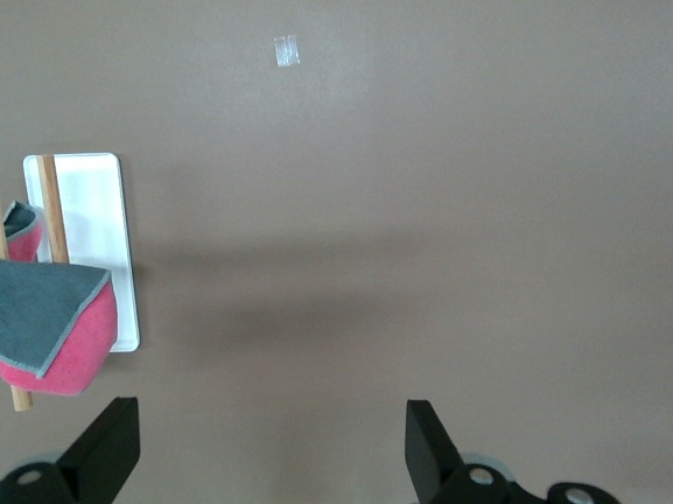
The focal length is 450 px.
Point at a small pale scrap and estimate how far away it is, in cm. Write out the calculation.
Location: (287, 50)
Endpoints: (284, 37), (289, 65)
Size in pixels = sqrt((289 - 284)**2 + (65 - 37)**2) = 28 px
Actual size ~ 3.1 cm
Depth = focal length * actual size / size in pixels = 450 * 3.1 / 28 = 49.8 cm
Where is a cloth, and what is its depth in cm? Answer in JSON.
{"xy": [44, 320], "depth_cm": 42.4}
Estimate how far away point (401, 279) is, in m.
0.547
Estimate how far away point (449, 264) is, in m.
0.543
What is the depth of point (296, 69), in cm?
49.7
